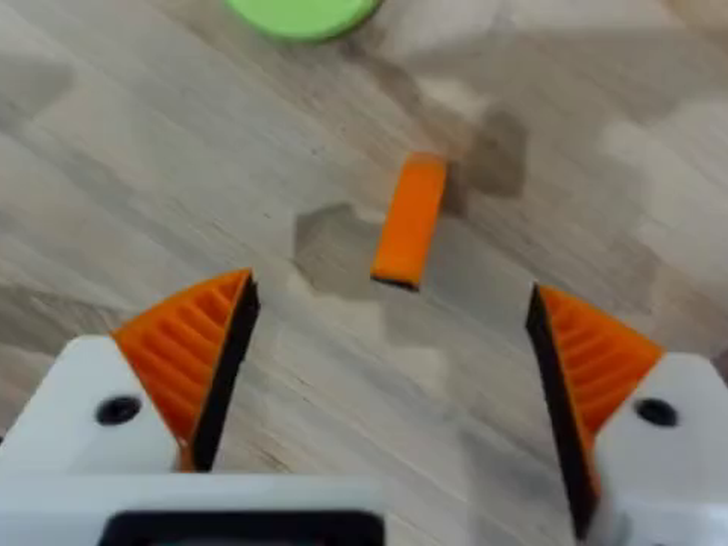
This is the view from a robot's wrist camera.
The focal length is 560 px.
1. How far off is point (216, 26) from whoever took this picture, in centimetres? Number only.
28.4
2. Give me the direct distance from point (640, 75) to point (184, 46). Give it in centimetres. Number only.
22.9
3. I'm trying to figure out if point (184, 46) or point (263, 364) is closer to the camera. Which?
point (184, 46)
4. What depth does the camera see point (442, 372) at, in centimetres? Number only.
32.0
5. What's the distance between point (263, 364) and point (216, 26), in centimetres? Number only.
18.9
